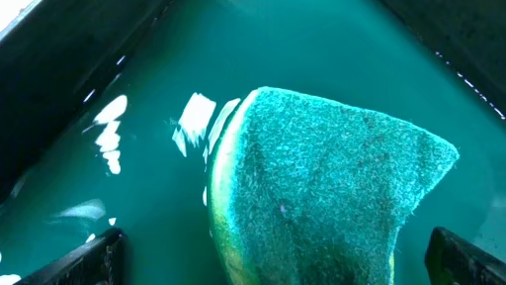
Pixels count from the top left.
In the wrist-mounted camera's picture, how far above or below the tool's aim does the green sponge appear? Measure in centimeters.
On the wrist cam picture, the green sponge is away from where the fingers aim, vertically, by 2.6 centimetres up.
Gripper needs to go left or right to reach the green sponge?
To reach the green sponge, the hand has to go right.
